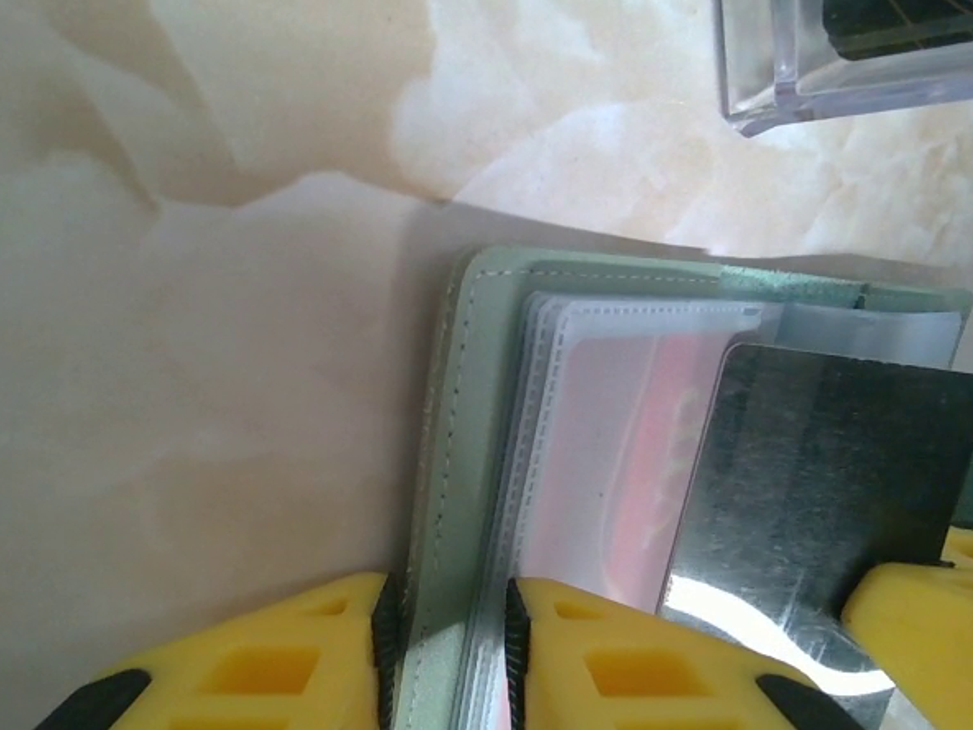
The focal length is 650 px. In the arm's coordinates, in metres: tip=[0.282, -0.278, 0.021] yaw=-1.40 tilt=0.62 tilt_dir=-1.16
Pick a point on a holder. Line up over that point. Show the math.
Holder: pixel (467, 464)
Where the gripper would land: (451, 604)
Offset right in the picture ≈ 0.004 m
Offset up in the picture ≈ 0.022 m
Picture right, in the arm's axes = (cos(yaw), sin(yaw)) = (cos(-1.40), sin(-1.40)) = (0.170, -0.985)
Picture up, in the arm's axes = (-sin(yaw), cos(yaw)) = (0.985, 0.170)
Move = offset right × picture right + offset up × picture up = 0.004 × (0.170, -0.985) + 0.022 × (0.985, 0.170) = (0.022, 0.000) m
Goal = tip + move = (0.282, -0.278) + (0.022, 0.000) = (0.304, -0.278) m
Distance to move = √(0.022² + 0.000²) = 0.022 m
Lined up to begin with (within 0.02 m)? 0.022 ≥ 0.02, so no
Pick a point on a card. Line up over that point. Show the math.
Card: pixel (820, 480)
Where the gripper would land: (451, 604)
Offset right in the picture ≈ 0.072 m
Offset up in the picture ≈ 0.006 m
Picture right, in the arm's axes = (cos(yaw), sin(yaw)) = (cos(-1.40), sin(-1.40)) = (0.170, -0.985)
Picture up, in the arm's axes = (-sin(yaw), cos(yaw)) = (0.985, 0.170)
Move = offset right × picture right + offset up × picture up = 0.072 × (0.170, -0.985) + 0.006 × (0.985, 0.170) = (0.018, -0.070) m
Goal = tip + move = (0.282, -0.278) + (0.018, -0.070) = (0.300, -0.348) m
Distance to move = √(0.018² + (-0.070)²) = 0.072 m
Lined up to begin with (within 0.02 m)? 0.072 ≥ 0.02, so no
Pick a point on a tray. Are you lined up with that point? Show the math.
Tray: pixel (788, 86)
Where the gripper would land: (451, 604)
Offset right in the picture ≈ 0.062 m
Offset up in the picture ≈ 0.073 m
Picture right, in the arm's axes = (cos(yaw), sin(yaw)) = (cos(-1.40), sin(-1.40)) = (0.170, -0.985)
Picture up, in the arm's axes = (-sin(yaw), cos(yaw)) = (0.985, 0.170)
Move = offset right × picture right + offset up × picture up = 0.062 × (0.170, -0.985) + 0.073 × (0.985, 0.170) = (0.082, -0.049) m
Goal = tip + move = (0.282, -0.278) + (0.082, -0.049) = (0.364, -0.327) m
Distance to move = √(0.082² + (-0.049)²) = 0.096 m
Lined up (within 0.02 m)? 0.096 ≥ 0.02, so no
